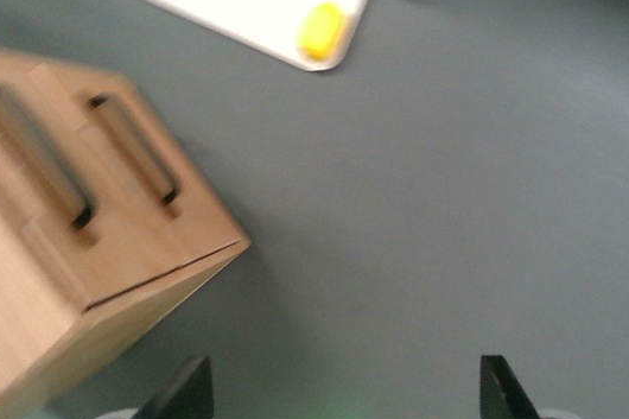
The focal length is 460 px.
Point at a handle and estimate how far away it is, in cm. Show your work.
Pixel: (6, 112)
Opposite edges: (27, 161), (50, 143)
Size in the image = sqrt((50 - 27)^2 + (161 - 143)^2) = 29 px
Physical size: about 2.8 cm
Depth = focal length * physical size / size in the image = 460 * 2.8 / 29 = 44.4 cm
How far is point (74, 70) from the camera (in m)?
0.60
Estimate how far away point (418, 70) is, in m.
0.63
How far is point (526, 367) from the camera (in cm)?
66.5
